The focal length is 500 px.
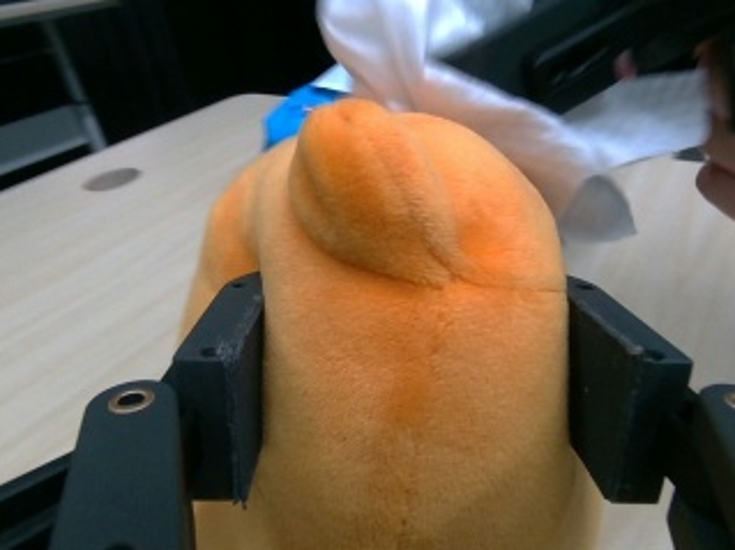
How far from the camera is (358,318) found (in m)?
0.078

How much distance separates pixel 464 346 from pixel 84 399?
223 mm

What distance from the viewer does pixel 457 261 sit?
7.8 cm

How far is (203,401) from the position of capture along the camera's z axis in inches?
2.71

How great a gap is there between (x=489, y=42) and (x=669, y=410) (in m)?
0.074

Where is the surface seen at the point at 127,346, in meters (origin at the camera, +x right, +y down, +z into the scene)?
(-0.126, 0.038, 0.262)

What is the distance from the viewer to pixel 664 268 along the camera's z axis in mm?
272

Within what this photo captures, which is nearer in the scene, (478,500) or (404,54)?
(478,500)

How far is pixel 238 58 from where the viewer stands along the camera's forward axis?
151.1 centimetres

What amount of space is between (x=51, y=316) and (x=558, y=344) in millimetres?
301

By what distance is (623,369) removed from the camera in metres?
0.071

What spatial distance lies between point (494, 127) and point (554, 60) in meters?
0.016

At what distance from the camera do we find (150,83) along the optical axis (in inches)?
66.46

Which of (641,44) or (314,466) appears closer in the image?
(314,466)

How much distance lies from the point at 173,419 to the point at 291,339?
24mm

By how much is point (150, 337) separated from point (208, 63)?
4.714ft

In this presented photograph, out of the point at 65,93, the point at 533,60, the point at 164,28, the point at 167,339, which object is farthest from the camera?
the point at 65,93

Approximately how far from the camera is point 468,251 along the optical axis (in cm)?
7.9

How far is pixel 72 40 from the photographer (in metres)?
1.719

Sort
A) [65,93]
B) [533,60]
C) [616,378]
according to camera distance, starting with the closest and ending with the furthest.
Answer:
[616,378] → [533,60] → [65,93]

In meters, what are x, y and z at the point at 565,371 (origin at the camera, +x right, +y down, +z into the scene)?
(0.033, 0.016, 0.084)

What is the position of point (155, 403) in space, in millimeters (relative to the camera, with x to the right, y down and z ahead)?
(-27, 17, 64)

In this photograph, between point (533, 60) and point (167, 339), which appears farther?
point (167, 339)
